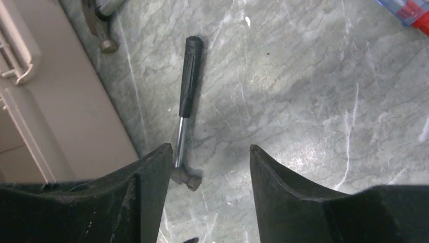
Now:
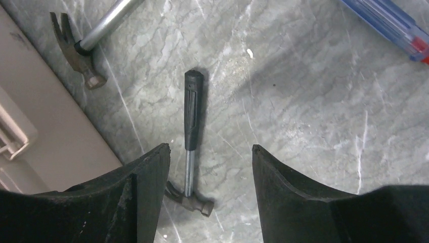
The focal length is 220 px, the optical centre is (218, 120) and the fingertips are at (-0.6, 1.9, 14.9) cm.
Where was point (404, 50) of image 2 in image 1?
[396, 15]
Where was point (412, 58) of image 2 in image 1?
[404, 23]
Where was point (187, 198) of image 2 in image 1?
[176, 169]
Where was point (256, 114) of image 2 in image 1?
[249, 84]
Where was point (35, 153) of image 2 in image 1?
[40, 87]
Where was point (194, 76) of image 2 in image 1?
[194, 40]
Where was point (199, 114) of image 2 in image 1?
[195, 81]
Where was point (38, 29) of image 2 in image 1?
out of view
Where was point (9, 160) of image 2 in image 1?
[14, 84]
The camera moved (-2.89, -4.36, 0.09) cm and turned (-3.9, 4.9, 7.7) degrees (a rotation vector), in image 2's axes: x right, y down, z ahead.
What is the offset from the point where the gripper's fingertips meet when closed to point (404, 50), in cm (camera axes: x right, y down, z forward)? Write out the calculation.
In image 1: (396, 15)
Lens distortion: small
Without the rotation = (396, 15) rotated by (3.9, -4.9, -7.7) degrees = (357, -18)
Parallax in y = -18 - 50 = -68 px
Pixels from centre = -18 - 120 = -138 px
Depth = (focal length * move down - pixels from centre * move ahead) / parallax = (220 * (-4.36) - (-138) * 0.09) / (-68) = (-959.2 - (-12.42)) / (-68) = -946.78 / (-68) = 13.9 cm
Right of the camera ≈ 11.9 cm
Down from the camera ≈ -4.5 cm
From the fingertips = (right, down, depth) - fingertips = (11.9, -4.5, 13.9) - (-0.6, 1.9, 14.9) = (12.5, -6.4, -1.0) cm
Would closing now pinch that exact spot? no
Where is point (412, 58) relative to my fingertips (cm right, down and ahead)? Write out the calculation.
In image 1: (404, 23)
Lens distortion: small
Without the rotation = (404, 23) rotated by (3.9, -4.9, -7.7) degrees = (365, -11)
Parallax in y = -11 - 58 = -69 px
Pixels from centre = -11 - 120 = -131 px
Depth = (focal length * move down - pixels from centre * move ahead) / parallax = (220 * (-4.36) - (-131) * 0.09) / (-69) = (-959.2 - (-11.79)) / (-69) = -947.41 / (-69) = 13.7 cm
Right of the camera = (x - centre x) * depth / focal length = (412 - 218) * 13.7 / 220 = 12.1 cm
Down from the camera = (y - centre y) * depth / focal length = (58 - 120) * 13.7 / 220 = -3.9 cm
From the fingertips = (right, down, depth) - fingertips = (12.1, -3.9, 13.7) - (-0.6, 1.9, 14.9) = (12.7, -5.8, -1.2) cm
Would closing now pinch that exact spot? no
